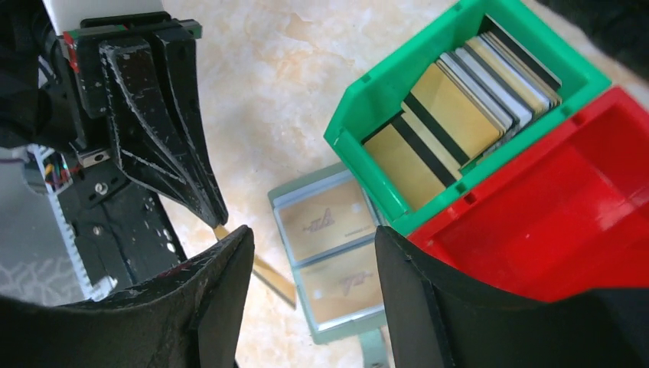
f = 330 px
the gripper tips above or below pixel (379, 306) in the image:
above
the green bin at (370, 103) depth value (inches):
11.5
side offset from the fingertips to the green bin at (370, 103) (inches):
right by 1.8
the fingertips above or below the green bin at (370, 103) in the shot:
below
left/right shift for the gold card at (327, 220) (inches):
right by 0.3
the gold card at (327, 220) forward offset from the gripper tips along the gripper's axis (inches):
4.1
